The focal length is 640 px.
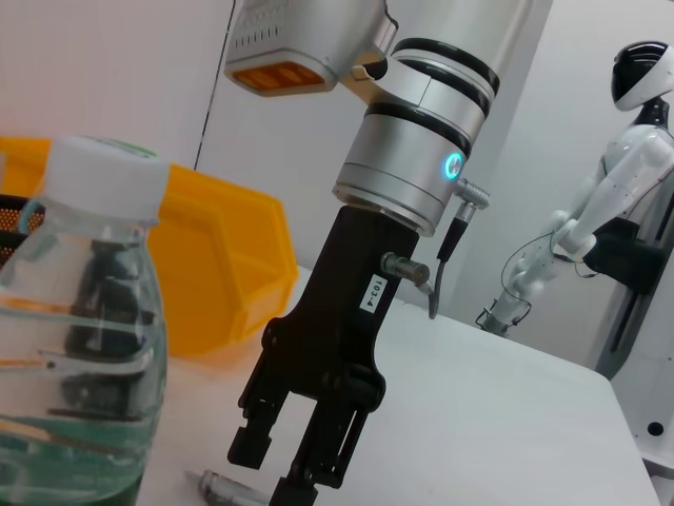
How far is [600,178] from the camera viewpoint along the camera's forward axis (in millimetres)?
2015

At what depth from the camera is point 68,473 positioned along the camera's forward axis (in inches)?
6.99

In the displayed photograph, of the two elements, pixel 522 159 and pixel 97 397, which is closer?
pixel 97 397

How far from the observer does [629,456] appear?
55.0cm

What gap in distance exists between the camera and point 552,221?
2.070 m

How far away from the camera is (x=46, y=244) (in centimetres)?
17.5

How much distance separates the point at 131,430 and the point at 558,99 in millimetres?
2243

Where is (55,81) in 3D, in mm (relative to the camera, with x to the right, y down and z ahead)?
(-255, -161, 601)

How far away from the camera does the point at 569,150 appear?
2217 mm

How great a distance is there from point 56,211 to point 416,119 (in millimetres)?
179

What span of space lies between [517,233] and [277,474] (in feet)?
6.765

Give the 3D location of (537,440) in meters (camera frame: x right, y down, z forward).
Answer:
(0.170, 0.151, 0.531)

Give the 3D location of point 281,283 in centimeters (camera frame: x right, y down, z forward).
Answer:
(-4.1, 2.3, 54.8)

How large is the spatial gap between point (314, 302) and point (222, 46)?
2.228ft

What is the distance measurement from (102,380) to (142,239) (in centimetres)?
4.1

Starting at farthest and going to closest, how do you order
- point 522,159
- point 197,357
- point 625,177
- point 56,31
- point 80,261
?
point 522,159, point 625,177, point 56,31, point 197,357, point 80,261

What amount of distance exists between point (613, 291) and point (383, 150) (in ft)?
6.557

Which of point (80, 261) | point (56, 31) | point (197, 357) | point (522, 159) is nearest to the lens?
point (80, 261)

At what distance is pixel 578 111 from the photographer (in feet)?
7.164

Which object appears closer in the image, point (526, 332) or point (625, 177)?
point (625, 177)

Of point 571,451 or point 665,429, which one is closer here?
point 571,451

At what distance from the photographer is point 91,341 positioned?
17.5 centimetres

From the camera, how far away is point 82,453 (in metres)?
0.178
